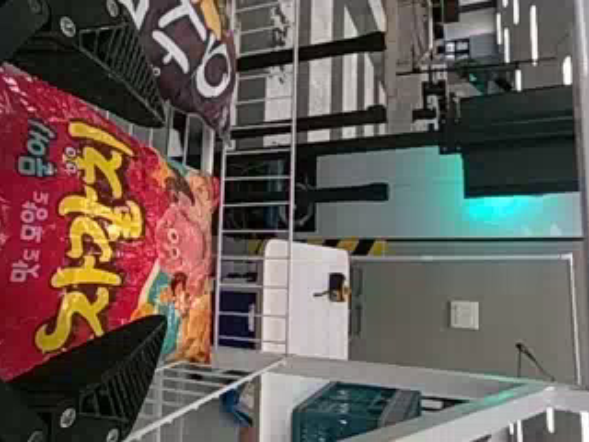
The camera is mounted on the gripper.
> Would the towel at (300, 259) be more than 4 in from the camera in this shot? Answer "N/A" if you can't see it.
N/A
> Point to the red bag, then give the depth in inches. Answer "N/A" if you can't see it.
(100, 231), 9.0 in
